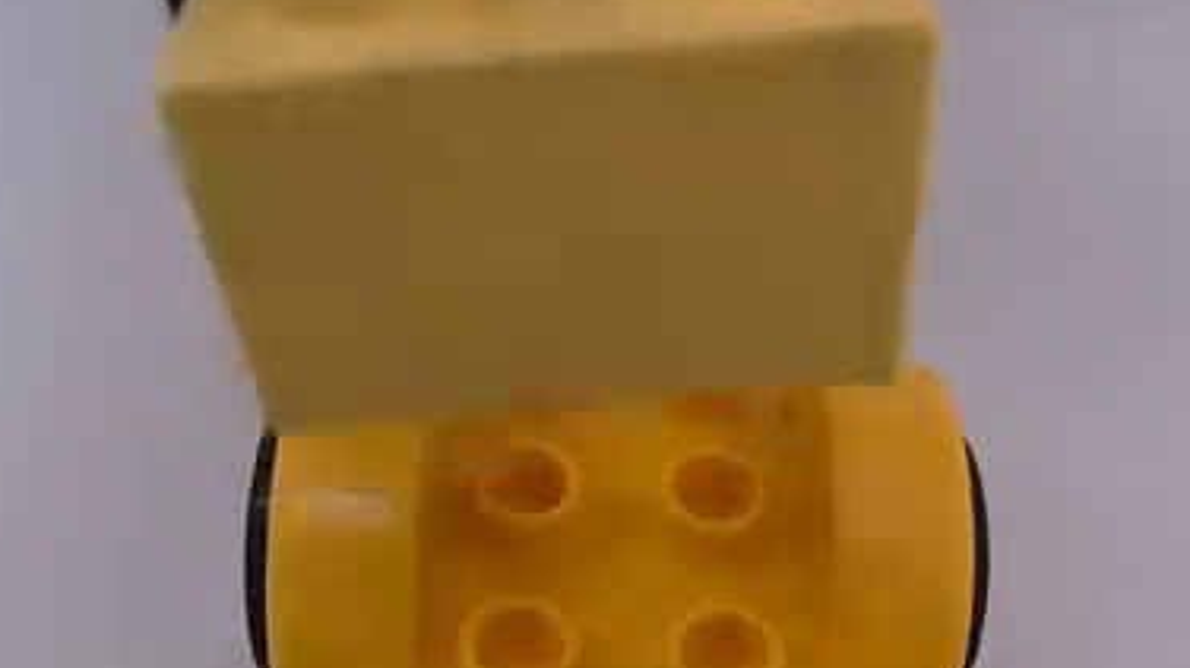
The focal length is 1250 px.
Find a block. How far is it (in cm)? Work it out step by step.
Position in the image: (552, 90)
Edges: (164, 103), (936, 35)
Apparent size = sqrt((936 - 164)^2 + (103 - 35)^2) = 775 px
Real size: about 3.3 cm
Depth = focal length * real size / apparent size = 1250 * 3.3 / 775 = 5.3 cm
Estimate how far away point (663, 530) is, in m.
0.098
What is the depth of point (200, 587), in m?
0.129
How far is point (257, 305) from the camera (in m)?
0.060
